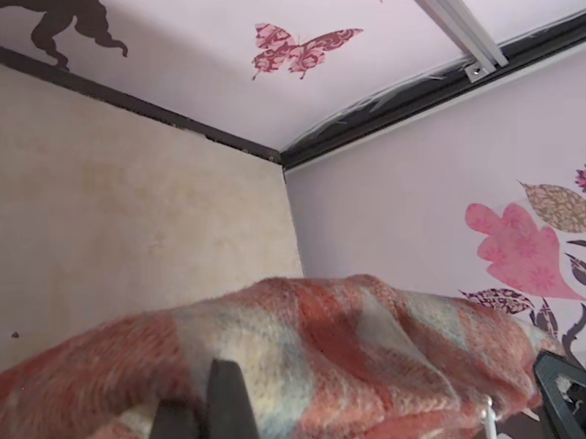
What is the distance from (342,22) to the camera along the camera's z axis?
2.323 feet

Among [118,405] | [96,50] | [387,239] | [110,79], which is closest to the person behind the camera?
[118,405]

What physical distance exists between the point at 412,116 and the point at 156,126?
473mm

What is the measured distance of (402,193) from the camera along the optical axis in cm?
95.2

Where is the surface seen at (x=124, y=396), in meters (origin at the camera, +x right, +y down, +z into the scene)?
(-0.031, 0.030, 0.092)

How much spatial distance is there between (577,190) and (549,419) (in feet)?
1.665

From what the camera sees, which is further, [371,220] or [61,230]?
[371,220]

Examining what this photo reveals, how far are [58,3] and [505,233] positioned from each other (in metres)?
0.739

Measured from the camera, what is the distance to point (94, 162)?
1.989 ft

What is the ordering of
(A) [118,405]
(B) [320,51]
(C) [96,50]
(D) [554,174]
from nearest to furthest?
(A) [118,405]
(C) [96,50]
(B) [320,51]
(D) [554,174]

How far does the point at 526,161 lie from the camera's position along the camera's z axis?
859 mm

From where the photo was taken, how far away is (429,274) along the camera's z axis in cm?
92.4

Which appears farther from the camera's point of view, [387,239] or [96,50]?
[387,239]

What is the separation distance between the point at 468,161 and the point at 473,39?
204 millimetres

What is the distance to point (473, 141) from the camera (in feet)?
2.944

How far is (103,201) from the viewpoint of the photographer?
605 millimetres

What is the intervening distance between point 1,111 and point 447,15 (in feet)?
1.927

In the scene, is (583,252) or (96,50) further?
(583,252)

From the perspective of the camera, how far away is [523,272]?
857 millimetres

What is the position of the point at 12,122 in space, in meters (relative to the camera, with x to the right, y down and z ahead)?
(-0.328, -0.104, 0.516)

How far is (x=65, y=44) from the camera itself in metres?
0.581

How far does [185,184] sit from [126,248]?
0.162 meters

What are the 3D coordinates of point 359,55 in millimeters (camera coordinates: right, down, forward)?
(105, -253, 802)
